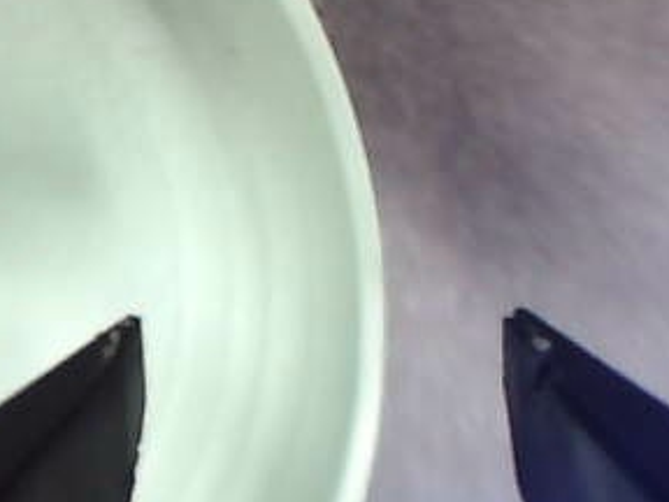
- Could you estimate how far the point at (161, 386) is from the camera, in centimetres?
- 16.6 cm
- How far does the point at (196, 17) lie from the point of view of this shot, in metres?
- 0.143 m
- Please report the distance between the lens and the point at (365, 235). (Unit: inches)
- 5.8 in
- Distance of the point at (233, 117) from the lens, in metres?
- 0.148 m
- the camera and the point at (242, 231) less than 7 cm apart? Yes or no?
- no
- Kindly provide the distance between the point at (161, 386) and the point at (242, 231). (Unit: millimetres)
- 29 mm
